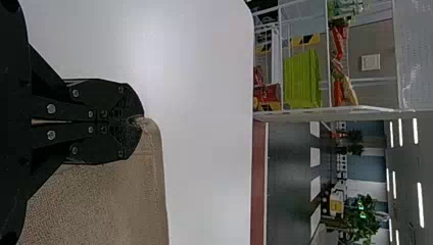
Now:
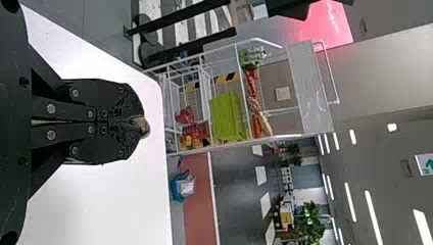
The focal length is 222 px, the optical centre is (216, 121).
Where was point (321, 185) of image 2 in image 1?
[382, 180]
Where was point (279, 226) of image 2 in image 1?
[326, 212]
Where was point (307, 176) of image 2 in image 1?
[367, 167]
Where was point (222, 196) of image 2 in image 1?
[274, 169]
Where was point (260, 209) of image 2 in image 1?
[309, 191]
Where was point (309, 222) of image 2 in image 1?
[363, 215]
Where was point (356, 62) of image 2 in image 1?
out of view
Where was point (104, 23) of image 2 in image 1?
out of view
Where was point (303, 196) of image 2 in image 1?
[358, 188]
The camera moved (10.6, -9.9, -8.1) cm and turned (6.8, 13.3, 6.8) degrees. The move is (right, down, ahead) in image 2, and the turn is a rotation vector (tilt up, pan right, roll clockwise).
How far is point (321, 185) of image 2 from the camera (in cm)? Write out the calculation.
In image 1: (382, 180)
Lens distortion: small
Corrected for the turn = (382, 180) rotated by (-6.8, -13.3, -6.8) degrees = (323, 184)
Shift in x = 323 - 321 = 2 px, too small to triangulate
Depth: about 1187.5 cm
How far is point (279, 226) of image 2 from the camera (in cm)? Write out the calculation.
In image 1: (326, 212)
Lens distortion: small
Corrected for the turn = (326, 212) rotated by (-6.8, -13.3, -6.8) degrees = (282, 224)
Shift in x = 282 - 279 = 3 px, too small to triangulate
Depth: about 795.7 cm
